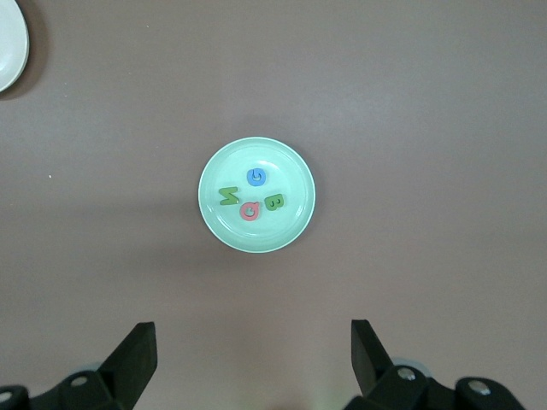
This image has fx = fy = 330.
### what's the forward distance to the light green plate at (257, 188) from the fingertips along the approach axis
Use millimetres. A rough figure will do.
426

### What's the vertical misalignment between the gripper heading and the light green plate, seen in the wrist cam, in millimetres? A rough figure will do.
up by 42

